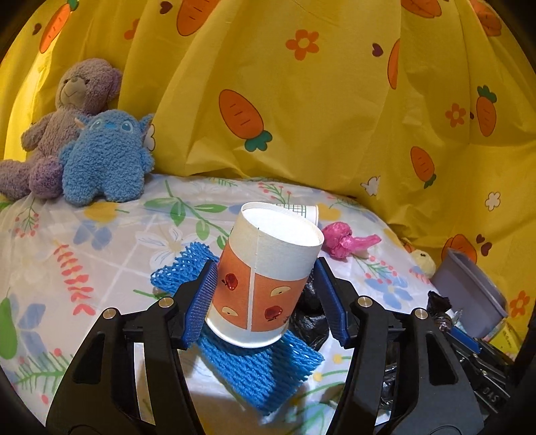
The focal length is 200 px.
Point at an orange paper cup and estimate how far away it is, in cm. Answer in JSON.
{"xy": [272, 248], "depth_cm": 9.7}
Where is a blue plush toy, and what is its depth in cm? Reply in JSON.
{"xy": [109, 160], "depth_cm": 25.9}
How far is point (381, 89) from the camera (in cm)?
30.5
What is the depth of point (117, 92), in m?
0.327
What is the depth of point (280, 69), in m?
0.366
